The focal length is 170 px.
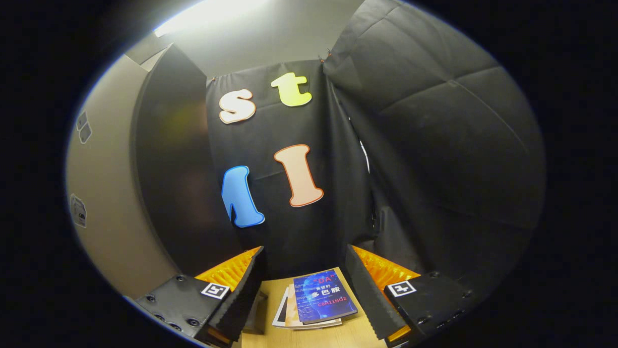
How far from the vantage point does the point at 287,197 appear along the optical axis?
711 mm

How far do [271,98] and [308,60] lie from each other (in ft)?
1.38

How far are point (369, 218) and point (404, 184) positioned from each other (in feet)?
0.93

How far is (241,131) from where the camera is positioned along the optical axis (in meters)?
0.70

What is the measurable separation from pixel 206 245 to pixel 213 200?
158 millimetres

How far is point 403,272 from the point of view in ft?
0.26

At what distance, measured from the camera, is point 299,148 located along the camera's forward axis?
2.398 feet

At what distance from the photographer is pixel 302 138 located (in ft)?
2.45

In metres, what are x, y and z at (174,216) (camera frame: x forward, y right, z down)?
(0.219, -0.256, 0.087)

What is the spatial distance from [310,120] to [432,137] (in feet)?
1.87

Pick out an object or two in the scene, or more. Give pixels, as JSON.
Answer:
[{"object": "wooden worktop", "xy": [309, 343]}]

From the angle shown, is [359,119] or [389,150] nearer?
[389,150]

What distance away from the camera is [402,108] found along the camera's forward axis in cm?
39.8

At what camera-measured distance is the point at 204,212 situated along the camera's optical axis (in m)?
0.34

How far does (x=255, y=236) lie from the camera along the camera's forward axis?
66.7 cm

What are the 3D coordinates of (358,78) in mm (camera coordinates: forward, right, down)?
(535, 204, -445)

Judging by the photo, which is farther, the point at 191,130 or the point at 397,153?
the point at 397,153

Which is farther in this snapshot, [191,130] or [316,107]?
[316,107]
